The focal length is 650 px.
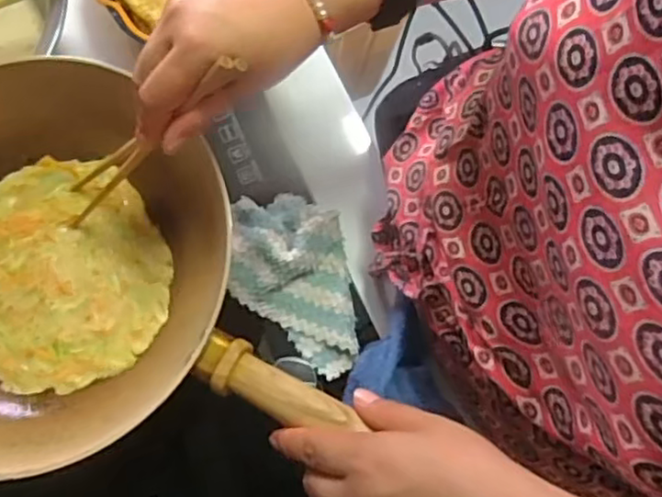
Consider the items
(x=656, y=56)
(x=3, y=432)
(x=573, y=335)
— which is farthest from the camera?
(x=3, y=432)

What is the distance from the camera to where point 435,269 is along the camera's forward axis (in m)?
0.472

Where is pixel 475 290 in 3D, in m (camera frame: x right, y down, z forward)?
(0.088, 0.025, 0.410)

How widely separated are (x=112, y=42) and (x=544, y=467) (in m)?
0.508

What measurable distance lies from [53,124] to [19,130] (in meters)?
0.027

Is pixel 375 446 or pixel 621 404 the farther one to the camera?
pixel 375 446

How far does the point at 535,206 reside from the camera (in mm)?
349

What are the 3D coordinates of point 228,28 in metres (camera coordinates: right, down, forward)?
(-0.057, -0.121, 0.346)

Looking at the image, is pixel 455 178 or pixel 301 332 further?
pixel 301 332

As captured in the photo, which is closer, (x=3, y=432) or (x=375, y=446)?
(x=375, y=446)

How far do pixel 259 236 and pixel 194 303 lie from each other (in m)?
0.095

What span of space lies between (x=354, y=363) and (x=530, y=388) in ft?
0.619

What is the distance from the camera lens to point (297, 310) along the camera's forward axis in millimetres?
571

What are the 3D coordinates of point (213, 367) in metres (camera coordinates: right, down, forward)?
(-0.075, 0.074, 0.425)

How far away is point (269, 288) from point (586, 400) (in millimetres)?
291

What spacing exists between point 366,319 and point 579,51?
33.1 centimetres

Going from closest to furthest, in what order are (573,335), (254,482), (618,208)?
(618,208) < (573,335) < (254,482)

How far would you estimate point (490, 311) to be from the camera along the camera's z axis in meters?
0.402

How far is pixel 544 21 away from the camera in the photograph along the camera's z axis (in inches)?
12.27

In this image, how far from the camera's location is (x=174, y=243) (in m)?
0.512

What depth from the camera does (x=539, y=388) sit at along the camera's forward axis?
1.267 feet

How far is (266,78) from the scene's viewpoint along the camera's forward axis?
0.374 meters

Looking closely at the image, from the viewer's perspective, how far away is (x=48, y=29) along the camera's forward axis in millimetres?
585
